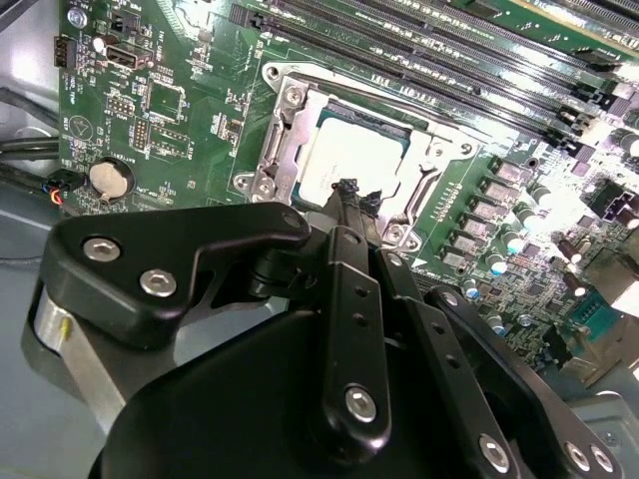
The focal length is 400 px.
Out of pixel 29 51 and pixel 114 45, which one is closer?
pixel 114 45

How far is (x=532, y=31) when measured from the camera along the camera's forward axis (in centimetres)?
15.5

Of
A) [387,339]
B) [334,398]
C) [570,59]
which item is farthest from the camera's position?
[570,59]

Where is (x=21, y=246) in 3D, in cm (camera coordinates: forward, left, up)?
(20.3, 15.4, -0.5)

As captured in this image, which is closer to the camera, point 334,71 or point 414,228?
point 334,71

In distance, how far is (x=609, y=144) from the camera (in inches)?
6.89

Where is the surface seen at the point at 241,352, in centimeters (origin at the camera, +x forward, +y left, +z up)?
(7.1, 1.4, -2.1)

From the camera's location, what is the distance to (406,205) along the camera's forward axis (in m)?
0.194

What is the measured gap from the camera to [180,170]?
0.202m

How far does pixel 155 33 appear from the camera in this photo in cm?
17.1

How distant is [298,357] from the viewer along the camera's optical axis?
75mm

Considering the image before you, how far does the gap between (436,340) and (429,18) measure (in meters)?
0.130

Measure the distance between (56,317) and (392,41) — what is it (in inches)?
5.98

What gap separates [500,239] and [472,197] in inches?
1.15

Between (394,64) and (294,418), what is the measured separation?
0.148 metres

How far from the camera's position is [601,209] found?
0.183 metres

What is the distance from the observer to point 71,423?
14.4cm

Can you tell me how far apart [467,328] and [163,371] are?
0.078 m

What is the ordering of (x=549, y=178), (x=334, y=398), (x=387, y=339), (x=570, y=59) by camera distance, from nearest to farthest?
(x=334, y=398) < (x=387, y=339) < (x=570, y=59) < (x=549, y=178)

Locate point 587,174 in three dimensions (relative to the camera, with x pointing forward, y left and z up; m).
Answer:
(0.183, -0.126, 0.030)

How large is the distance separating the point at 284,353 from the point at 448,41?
5.69 inches

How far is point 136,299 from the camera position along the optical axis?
66 millimetres

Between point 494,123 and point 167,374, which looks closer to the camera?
point 167,374
